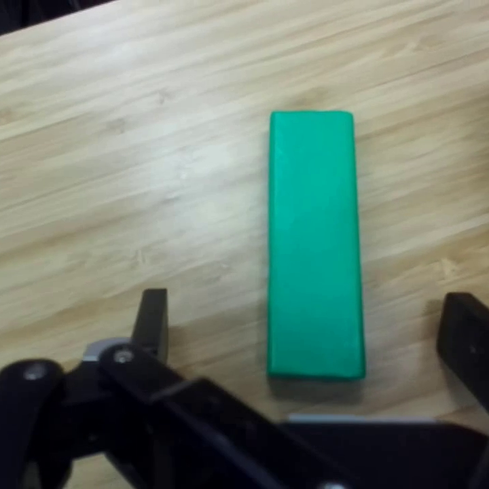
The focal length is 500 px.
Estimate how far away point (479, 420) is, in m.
0.16
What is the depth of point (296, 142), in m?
0.17
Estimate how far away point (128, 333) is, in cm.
17.3
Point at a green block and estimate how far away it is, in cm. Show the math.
Location: (316, 244)
Edges: (316, 111), (316, 378)
Size in pixels = 378 - 111 = 267 px
Real size: about 8.9 cm
Depth = focal length * real size / size in pixels = 500 * 8.9 / 267 = 16.7 cm
